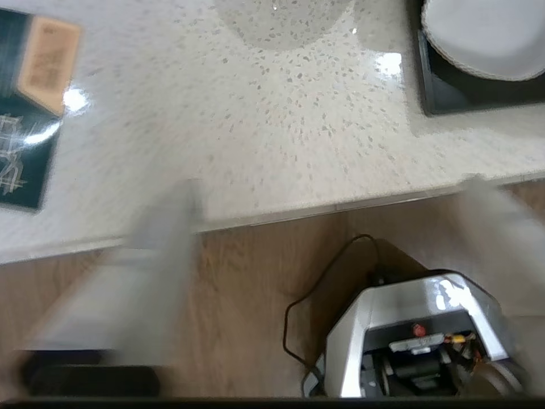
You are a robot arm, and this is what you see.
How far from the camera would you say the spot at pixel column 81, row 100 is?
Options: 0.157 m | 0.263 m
0.263 m
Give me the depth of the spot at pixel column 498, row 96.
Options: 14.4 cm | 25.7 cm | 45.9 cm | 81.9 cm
25.7 cm
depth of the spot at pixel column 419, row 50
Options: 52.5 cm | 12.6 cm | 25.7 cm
25.7 cm
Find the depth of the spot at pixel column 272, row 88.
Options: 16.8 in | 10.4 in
10.4 in
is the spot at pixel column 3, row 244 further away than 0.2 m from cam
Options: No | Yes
Yes
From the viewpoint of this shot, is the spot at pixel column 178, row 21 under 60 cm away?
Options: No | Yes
Yes
